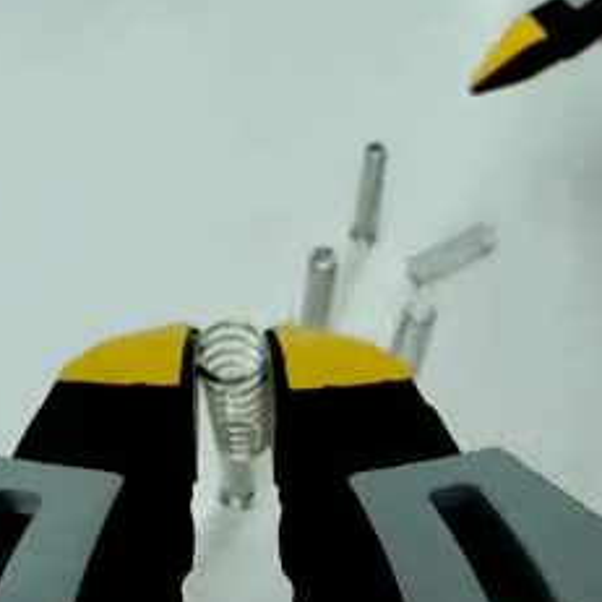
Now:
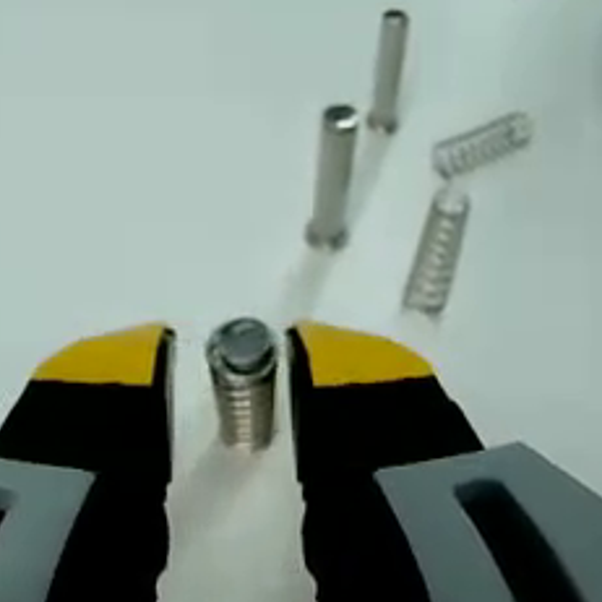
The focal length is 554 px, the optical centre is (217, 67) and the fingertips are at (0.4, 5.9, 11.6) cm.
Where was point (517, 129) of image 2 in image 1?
[484, 236]
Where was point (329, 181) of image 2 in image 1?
[313, 307]
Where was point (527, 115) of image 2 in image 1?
[493, 224]
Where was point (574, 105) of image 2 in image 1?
[539, 205]
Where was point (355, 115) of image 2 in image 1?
[335, 253]
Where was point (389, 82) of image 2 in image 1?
[368, 202]
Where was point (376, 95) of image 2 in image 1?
[358, 214]
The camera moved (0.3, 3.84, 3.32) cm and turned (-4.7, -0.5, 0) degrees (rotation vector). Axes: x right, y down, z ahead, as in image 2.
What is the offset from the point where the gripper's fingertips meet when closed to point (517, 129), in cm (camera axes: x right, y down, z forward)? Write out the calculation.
In image 1: (484, 236)
Lens distortion: too large to triangulate
Depth by eye ≈ 22.7 cm
Right of the camera ≈ 13.8 cm
Down from the camera ≈ 2.8 cm
Offset = (right, down, depth) - fingertips = (13.8, 2.8, 22.7) - (0.4, 5.9, 11.6) = (13.4, -3.1, 11.1) cm
Would closing now pinch that exact spot? no
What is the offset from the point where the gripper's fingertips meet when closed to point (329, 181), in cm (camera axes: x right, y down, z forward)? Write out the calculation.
In image 1: (313, 307)
Lens distortion: too large to triangulate
Depth by eye ≈ 17.6 cm
Right of the camera ≈ 3.7 cm
Down from the camera ≈ 3.7 cm
Offset = (right, down, depth) - fingertips = (3.7, 3.7, 17.6) - (0.4, 5.9, 11.6) = (3.3, -2.2, 6.0) cm
Would closing now pinch that exact spot? no
